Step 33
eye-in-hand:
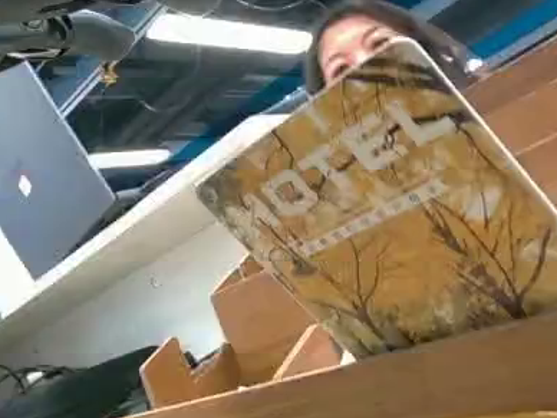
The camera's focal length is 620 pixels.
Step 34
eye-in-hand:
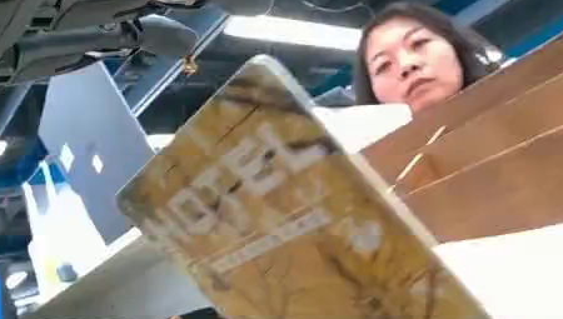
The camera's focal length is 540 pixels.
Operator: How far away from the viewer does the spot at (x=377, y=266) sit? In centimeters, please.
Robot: 7.9 centimeters.
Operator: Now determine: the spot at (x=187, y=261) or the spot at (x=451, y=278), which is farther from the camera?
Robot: The spot at (x=187, y=261).
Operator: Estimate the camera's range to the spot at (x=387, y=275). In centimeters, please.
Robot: 7.9 centimeters.
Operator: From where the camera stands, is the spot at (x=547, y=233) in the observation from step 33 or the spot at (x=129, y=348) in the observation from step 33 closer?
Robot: The spot at (x=547, y=233) in the observation from step 33.
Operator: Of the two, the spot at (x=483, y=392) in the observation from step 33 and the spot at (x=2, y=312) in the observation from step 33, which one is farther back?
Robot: The spot at (x=2, y=312) in the observation from step 33.
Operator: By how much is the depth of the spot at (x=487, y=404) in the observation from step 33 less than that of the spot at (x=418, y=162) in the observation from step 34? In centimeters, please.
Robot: 10.1 centimeters.
